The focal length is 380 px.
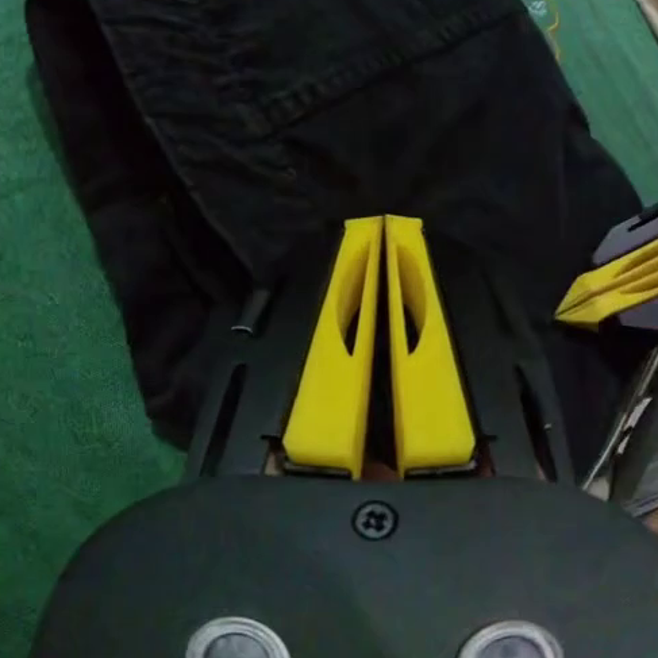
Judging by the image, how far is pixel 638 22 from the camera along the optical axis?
1.182 feet

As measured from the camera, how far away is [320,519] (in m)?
0.058

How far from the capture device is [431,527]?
0.055 metres

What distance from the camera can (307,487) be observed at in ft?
0.201

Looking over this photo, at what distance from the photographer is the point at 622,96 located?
0.305 meters

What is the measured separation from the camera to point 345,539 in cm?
5.5

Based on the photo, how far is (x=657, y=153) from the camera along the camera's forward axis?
12.91 inches

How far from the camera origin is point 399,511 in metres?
0.057
